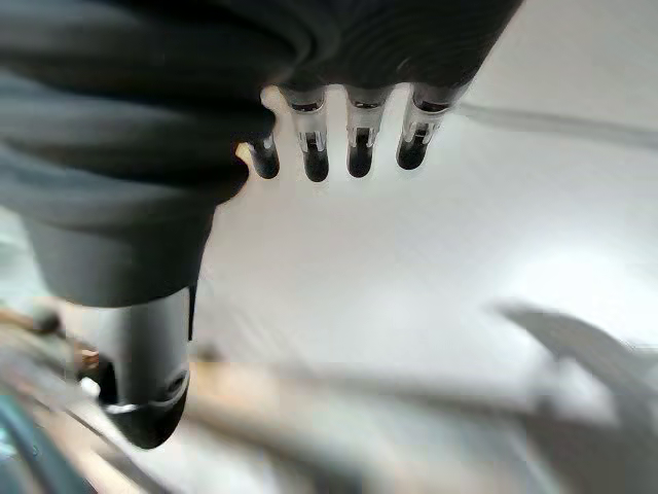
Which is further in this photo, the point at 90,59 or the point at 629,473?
the point at 629,473

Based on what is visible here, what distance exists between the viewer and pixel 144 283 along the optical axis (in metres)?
0.09

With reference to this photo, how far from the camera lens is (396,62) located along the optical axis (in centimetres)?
7.4

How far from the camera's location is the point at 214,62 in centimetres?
5.1

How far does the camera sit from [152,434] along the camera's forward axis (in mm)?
132

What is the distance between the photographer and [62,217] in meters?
0.06

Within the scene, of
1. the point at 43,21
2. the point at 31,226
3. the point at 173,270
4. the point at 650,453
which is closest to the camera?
the point at 43,21

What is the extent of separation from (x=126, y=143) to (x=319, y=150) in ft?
0.36

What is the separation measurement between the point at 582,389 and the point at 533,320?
5.7 cm

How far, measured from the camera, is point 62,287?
0.09 meters

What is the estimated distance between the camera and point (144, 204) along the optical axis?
0.201ft

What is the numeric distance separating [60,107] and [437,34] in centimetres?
7.1

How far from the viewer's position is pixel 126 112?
51 mm

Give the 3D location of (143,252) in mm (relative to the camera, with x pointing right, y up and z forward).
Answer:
(-39, 2, 75)

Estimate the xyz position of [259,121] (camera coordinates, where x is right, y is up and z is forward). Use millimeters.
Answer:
(-11, 29, 66)

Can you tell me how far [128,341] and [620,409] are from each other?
308mm

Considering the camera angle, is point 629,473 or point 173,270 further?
point 629,473

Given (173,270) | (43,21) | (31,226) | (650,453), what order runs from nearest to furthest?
(43,21)
(31,226)
(173,270)
(650,453)

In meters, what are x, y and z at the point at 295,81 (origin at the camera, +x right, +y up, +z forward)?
(-0.005, 0.048, 0.087)

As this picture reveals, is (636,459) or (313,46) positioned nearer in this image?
(313,46)

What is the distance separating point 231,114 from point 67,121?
2.6 cm

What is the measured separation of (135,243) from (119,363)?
0.06 metres

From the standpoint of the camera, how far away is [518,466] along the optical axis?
24.0 cm
